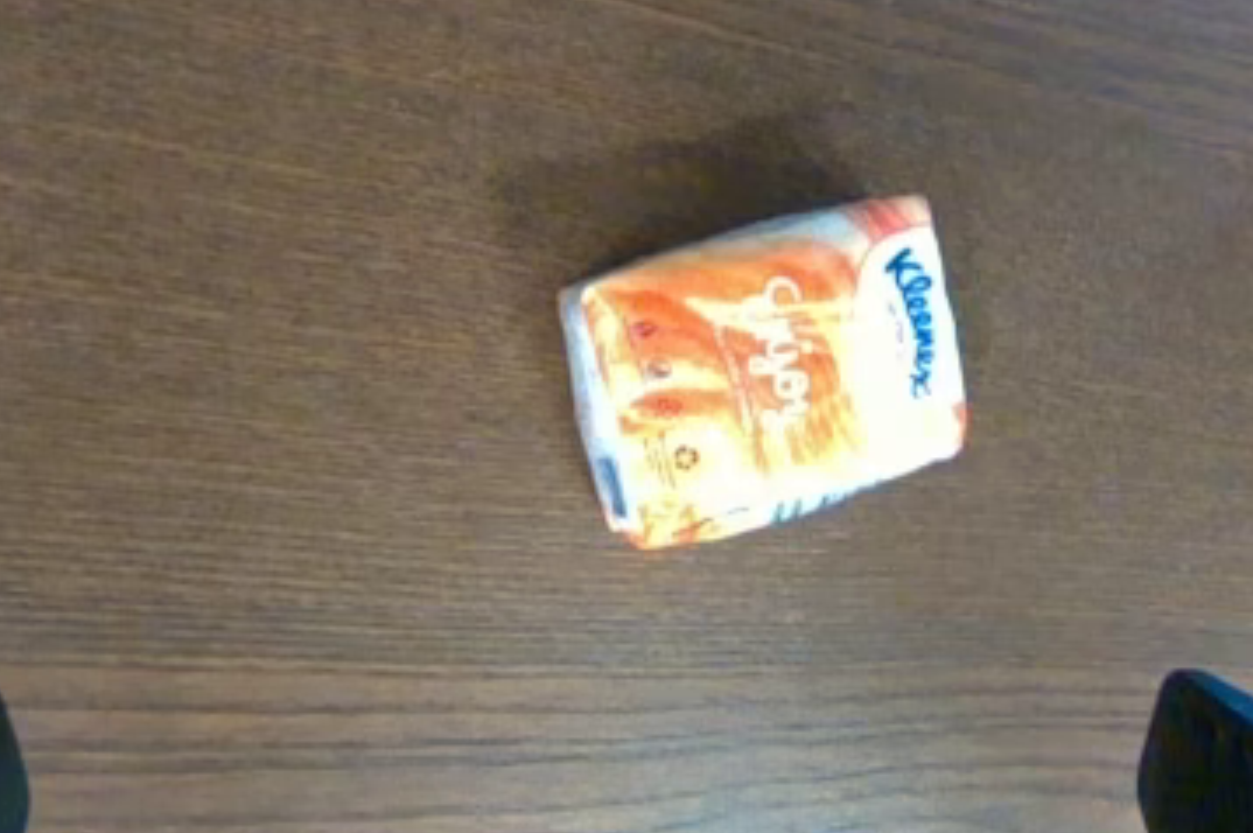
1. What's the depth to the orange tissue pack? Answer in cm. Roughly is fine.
about 21 cm
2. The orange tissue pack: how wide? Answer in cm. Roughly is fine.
about 8 cm
